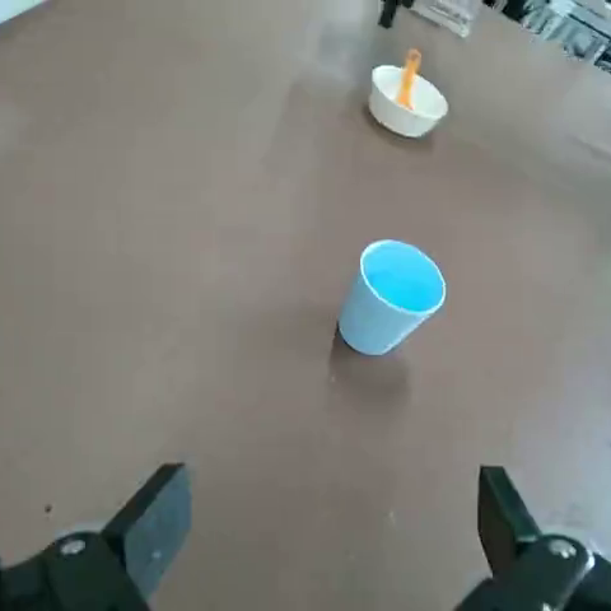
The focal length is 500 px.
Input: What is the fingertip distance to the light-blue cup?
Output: 30.1 cm
